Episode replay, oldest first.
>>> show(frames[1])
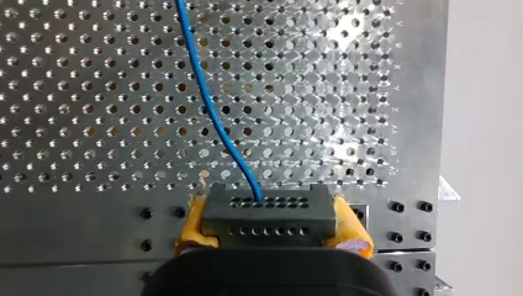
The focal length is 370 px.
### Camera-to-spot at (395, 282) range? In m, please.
0.377 m

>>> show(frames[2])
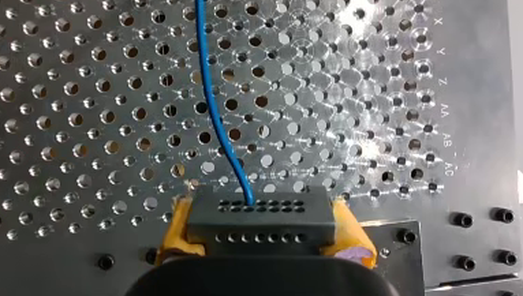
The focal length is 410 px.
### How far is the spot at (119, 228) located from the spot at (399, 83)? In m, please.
0.210 m

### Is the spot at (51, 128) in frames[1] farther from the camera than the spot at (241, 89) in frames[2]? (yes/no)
yes

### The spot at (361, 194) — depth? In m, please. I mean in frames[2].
0.281 m

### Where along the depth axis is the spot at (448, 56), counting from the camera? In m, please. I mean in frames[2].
0.281 m

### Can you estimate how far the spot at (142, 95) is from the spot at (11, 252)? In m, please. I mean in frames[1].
0.183 m

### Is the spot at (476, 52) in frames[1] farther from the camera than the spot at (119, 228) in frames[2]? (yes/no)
yes

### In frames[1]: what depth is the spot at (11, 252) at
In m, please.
0.334 m

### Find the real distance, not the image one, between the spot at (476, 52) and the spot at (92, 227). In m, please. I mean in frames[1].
0.419 m

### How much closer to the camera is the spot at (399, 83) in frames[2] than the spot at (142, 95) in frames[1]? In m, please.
0.054 m

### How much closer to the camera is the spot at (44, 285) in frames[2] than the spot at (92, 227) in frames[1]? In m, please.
0.073 m

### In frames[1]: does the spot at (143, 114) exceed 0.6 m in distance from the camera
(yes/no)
no

